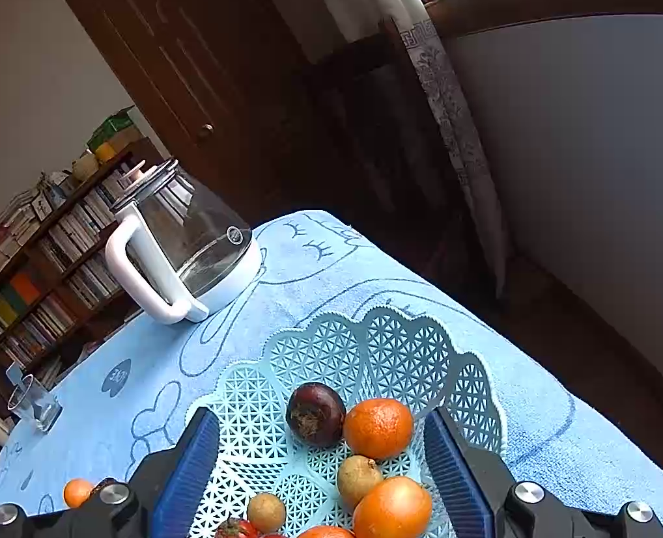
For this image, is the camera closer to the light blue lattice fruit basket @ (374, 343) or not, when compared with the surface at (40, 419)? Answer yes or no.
Yes.
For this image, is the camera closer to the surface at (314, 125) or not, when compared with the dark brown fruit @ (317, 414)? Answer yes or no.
No.
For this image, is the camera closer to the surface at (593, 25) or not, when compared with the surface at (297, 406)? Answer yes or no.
No.
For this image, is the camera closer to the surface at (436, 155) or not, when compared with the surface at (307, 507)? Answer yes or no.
No.
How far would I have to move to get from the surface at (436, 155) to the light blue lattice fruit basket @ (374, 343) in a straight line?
0.947 m.
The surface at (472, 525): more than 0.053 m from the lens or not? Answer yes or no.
Yes.
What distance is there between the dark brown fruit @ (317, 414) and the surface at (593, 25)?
0.634 m.
